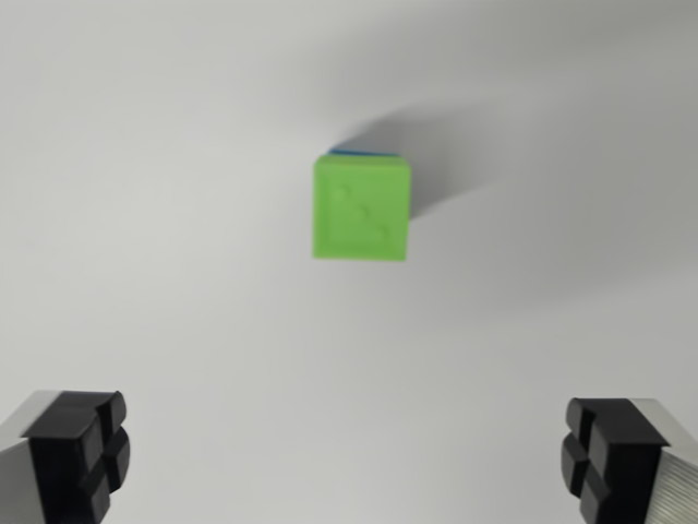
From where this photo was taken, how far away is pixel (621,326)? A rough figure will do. 44cm, roughly.
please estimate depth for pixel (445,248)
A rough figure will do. It's about 42cm away.
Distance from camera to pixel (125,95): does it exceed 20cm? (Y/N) Y
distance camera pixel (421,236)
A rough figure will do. Its depth is about 42cm.
